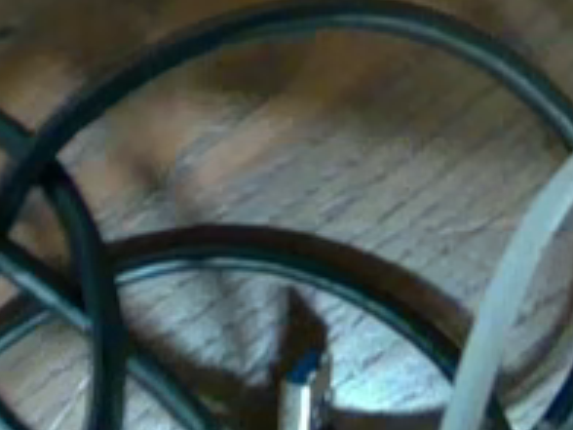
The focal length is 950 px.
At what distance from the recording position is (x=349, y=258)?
151mm

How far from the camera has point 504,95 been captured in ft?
0.475

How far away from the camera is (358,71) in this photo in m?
0.144

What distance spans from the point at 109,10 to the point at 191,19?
13 mm

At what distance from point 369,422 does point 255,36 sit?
0.210 ft

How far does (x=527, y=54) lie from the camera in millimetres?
143

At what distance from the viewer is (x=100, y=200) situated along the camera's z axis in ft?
0.489

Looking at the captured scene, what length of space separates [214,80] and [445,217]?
0.040 metres

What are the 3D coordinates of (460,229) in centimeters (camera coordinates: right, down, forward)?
(2.5, 0.2, 15.0)

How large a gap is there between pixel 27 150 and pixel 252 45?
0.037m

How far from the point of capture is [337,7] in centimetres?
13.7

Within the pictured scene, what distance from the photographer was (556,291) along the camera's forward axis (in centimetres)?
15.1

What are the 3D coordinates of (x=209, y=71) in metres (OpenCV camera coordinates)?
(-0.012, -0.022, 0.144)

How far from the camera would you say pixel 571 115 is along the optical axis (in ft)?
0.458

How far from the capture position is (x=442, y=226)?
14.9cm

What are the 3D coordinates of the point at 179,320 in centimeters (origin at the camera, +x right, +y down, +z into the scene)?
(-1.8, 1.7, 15.3)
